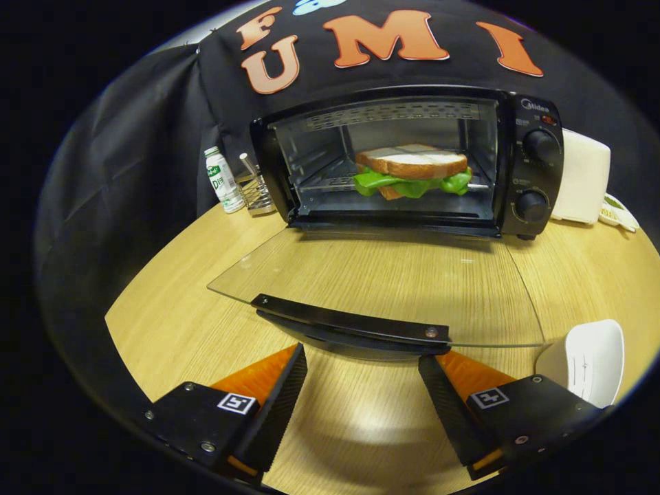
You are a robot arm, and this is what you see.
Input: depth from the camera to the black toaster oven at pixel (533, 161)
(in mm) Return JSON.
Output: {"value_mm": 117}
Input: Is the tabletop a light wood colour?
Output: Yes
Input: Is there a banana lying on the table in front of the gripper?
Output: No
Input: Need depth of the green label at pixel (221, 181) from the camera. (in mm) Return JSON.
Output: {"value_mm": 448}
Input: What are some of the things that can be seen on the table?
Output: Toaster oven, white cup, green-and-white bottle
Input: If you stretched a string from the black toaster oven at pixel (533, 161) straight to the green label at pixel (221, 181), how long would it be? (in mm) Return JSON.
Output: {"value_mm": 538}
